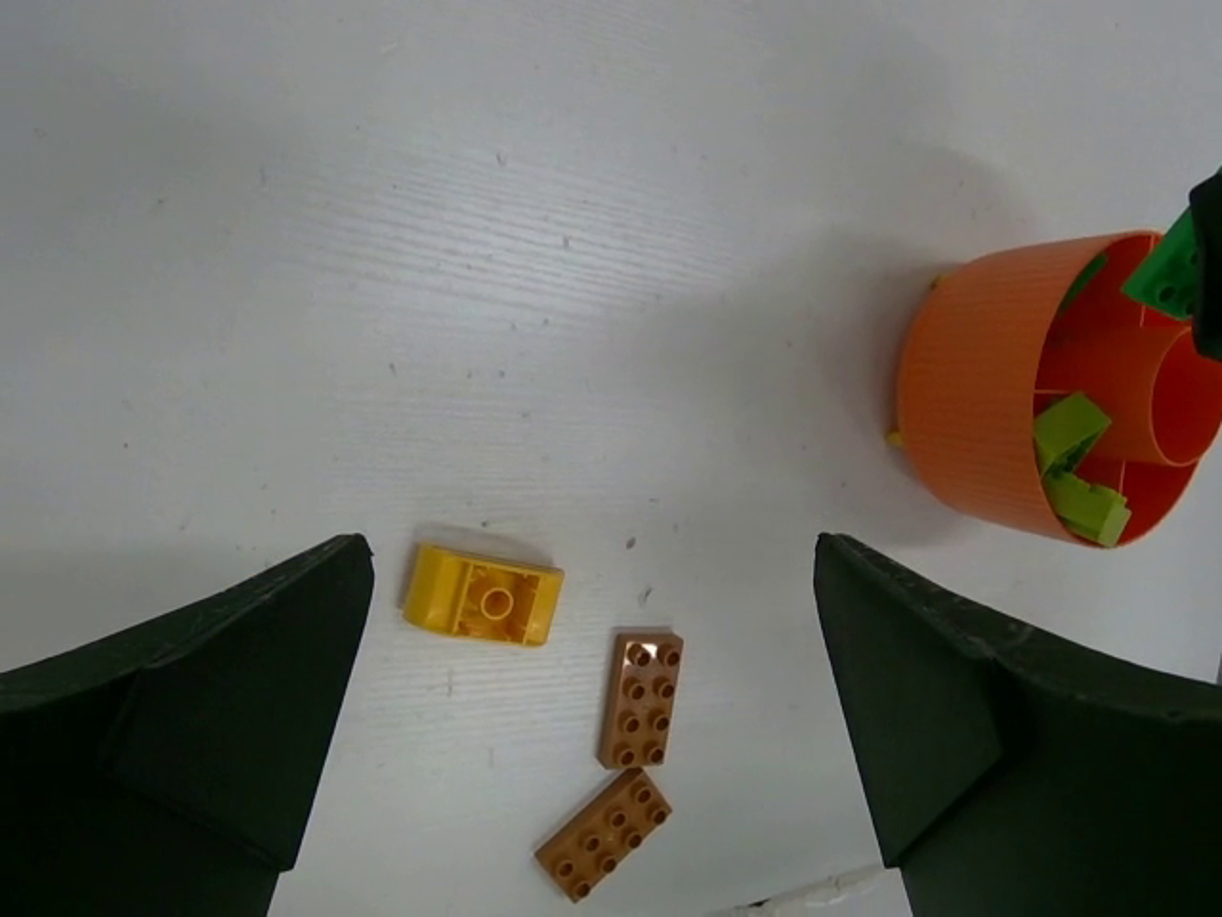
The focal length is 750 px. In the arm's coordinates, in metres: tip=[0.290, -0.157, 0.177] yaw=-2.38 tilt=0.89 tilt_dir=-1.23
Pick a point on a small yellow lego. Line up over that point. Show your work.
Small yellow lego: at (461, 597)
Where the gripper would land: (416, 472)
Error right in the picture ≈ 0.011 m
Error up in the picture ≈ -0.048 m
Picture right, in the arm's axes = (cos(yaw), sin(yaw)) = (cos(-2.38), sin(-2.38)) = (-0.724, -0.690)
Picture up, in the arm's axes = (-sin(yaw), cos(yaw)) = (0.690, -0.724)
Move = error right × picture right + error up × picture up = 0.011 × (-0.724, -0.690) + (-0.048) × (0.690, -0.724) = (-0.041, 0.027) m
New position = tip + move = (0.290, -0.157) + (-0.041, 0.027) = (0.249, -0.130) m
Distance to move = √((-0.041)² + 0.027²) = 0.049 m
Lined up to begin with (within 0.02 m)? 0.049 ≥ 0.02, so no
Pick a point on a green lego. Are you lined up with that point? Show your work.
Green lego: at (1072, 425)
Where the gripper would land: (416, 472)
Error right in the picture ≈ 0.260 m
Error up in the picture ≈ 0.015 m
Picture right, in the arm's axes = (cos(yaw), sin(yaw)) = (cos(-2.38), sin(-2.38)) = (-0.724, -0.690)
Picture up, in the arm's axes = (-sin(yaw), cos(yaw)) = (0.690, -0.724)
Move = error right × picture right + error up × picture up = 0.260 × (-0.724, -0.690) + 0.015 × (0.690, -0.724) = (-0.178, -0.190) m
New position = tip + move = (0.290, -0.157) + (-0.178, -0.190) = (0.112, -0.347) m
Distance to move = √((-0.178)² + (-0.190)²) = 0.260 m
Lined up (within 0.02 m)? 0.260 ≥ 0.02, so no
